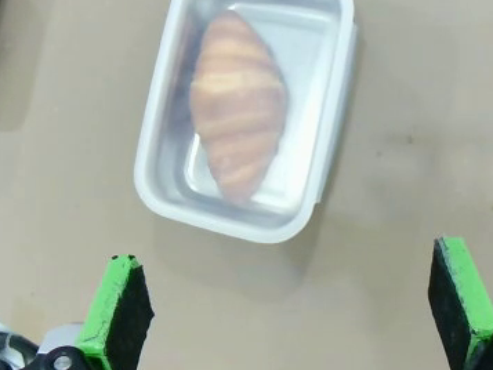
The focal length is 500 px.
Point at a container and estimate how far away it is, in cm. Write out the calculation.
Location: (298, 7)
Endpoints: (154, 75), (341, 117)
Span in the image = √((341 - 154)² + (117 - 75)²) = 192 px
Physical span ≈ 14.2 cm
Depth = focal length × physical span / span in the image = 500 × 14.2 / 192 = 37.0 cm
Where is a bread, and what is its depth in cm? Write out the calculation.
Location: (238, 90)
Endpoints: (217, 184), (256, 31)
Span in the image = √((256 - 217)² + (184 - 31)²) = 158 px
Physical span ≈ 12.1 cm
Depth = focal length × physical span / span in the image = 500 × 12.1 / 158 = 38.3 cm
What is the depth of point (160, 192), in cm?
37.1
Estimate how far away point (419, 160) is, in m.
0.366
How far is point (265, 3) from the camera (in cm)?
39.1
